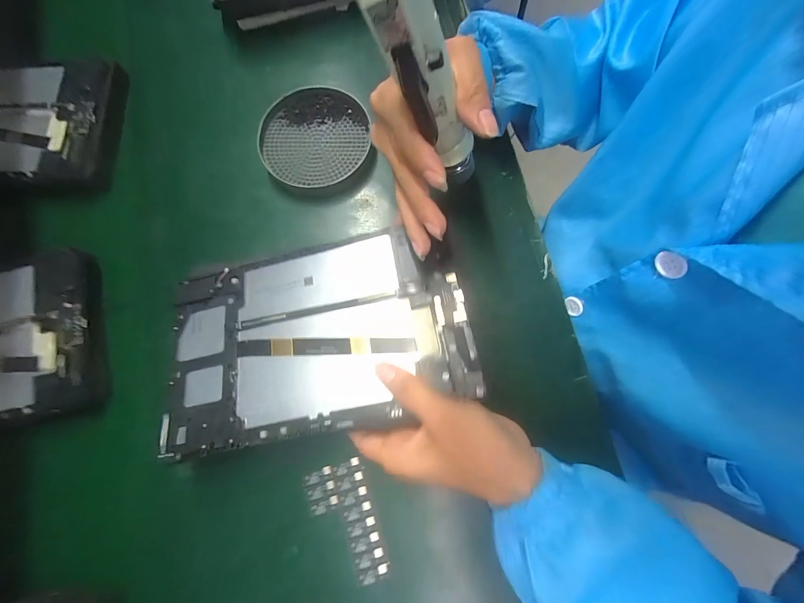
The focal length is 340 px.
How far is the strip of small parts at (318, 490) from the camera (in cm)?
28.9
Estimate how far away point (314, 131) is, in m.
0.344
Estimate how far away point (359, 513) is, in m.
0.281
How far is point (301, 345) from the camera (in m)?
0.262
